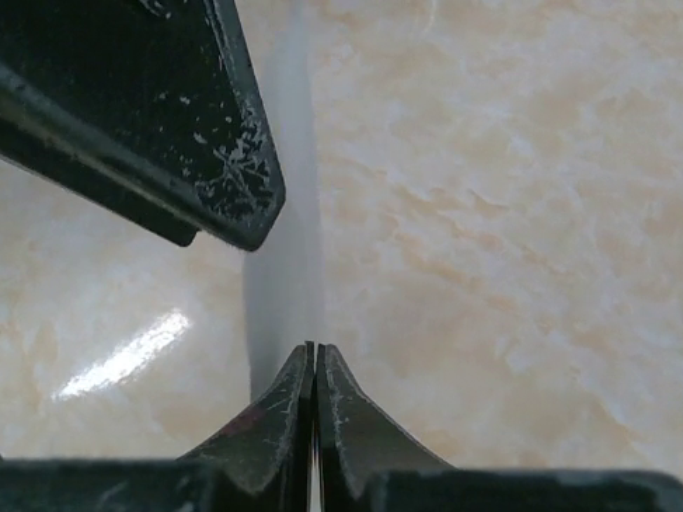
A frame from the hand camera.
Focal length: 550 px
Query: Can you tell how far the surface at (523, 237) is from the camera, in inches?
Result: 13.4 inches
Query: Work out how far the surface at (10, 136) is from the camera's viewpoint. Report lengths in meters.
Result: 0.116 meters
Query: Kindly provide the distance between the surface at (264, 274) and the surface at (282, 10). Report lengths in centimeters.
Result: 22.3 centimeters
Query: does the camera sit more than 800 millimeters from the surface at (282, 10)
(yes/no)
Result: no
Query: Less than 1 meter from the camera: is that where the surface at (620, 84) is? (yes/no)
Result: yes
